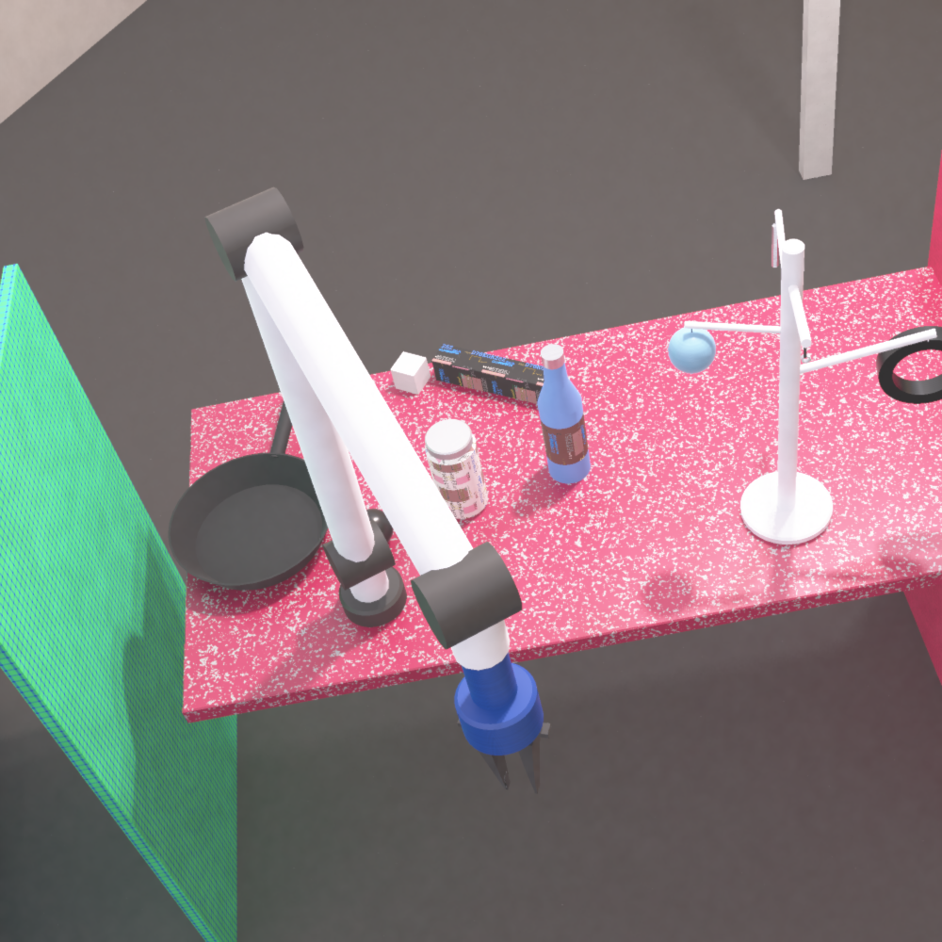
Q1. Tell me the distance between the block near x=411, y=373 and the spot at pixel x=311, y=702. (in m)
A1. 0.89 metres.

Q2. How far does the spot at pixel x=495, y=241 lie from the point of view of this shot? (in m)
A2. 3.54 metres.

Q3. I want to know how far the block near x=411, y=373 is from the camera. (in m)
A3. 2.09 metres.

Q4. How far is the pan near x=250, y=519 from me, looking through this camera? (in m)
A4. 2.00 metres.

